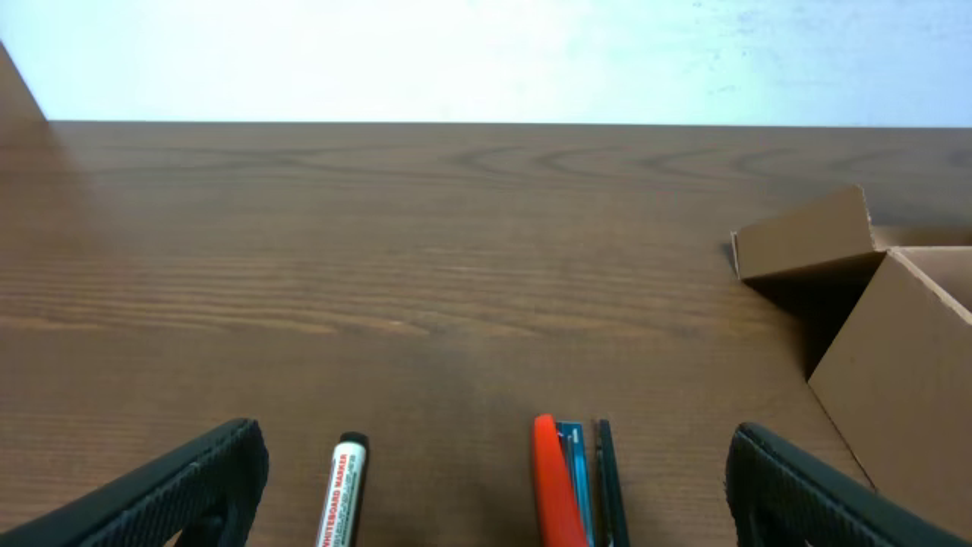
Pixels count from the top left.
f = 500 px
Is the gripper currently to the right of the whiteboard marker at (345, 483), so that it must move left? yes
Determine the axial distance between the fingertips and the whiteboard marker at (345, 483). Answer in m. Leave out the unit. 0.095
